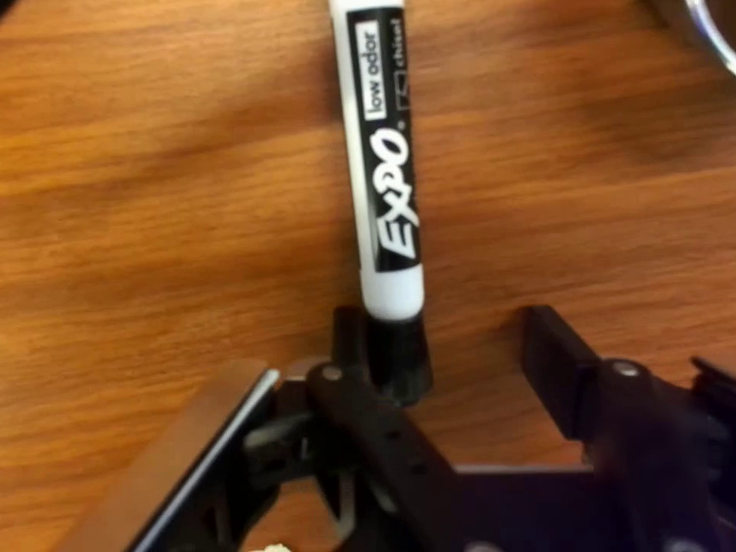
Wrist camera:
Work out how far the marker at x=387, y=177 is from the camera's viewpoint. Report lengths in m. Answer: The depth is 0.142 m.
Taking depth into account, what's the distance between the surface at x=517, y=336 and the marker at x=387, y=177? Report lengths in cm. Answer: About 6.4 cm, straight-line.
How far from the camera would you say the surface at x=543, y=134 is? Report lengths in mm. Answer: It's roughly 152 mm from the lens.
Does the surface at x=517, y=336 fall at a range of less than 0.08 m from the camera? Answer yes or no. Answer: No
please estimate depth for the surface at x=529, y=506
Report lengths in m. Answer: 0.085 m from the camera.
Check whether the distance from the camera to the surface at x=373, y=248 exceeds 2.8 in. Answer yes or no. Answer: Yes
